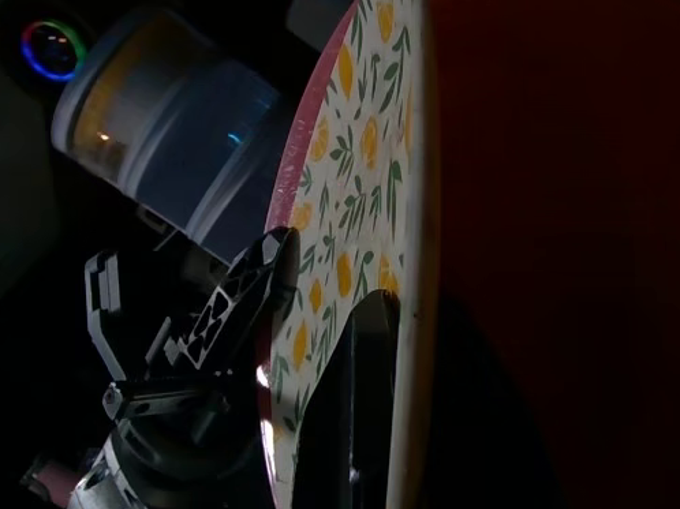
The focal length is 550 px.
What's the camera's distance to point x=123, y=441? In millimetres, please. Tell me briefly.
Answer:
Maybe 262 mm.
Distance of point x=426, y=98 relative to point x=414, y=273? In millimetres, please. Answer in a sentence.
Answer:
My estimate is 24 mm.
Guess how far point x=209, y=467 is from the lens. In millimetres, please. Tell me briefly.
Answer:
Roughly 258 mm.
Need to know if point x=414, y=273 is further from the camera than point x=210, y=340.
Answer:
no
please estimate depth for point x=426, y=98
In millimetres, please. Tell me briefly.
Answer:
Depth: 76 mm.
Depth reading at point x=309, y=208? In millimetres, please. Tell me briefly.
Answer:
Estimated at 199 mm.
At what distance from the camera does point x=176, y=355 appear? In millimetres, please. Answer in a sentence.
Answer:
The depth is 250 mm.
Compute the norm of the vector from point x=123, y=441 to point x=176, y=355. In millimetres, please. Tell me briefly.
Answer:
Around 50 mm.
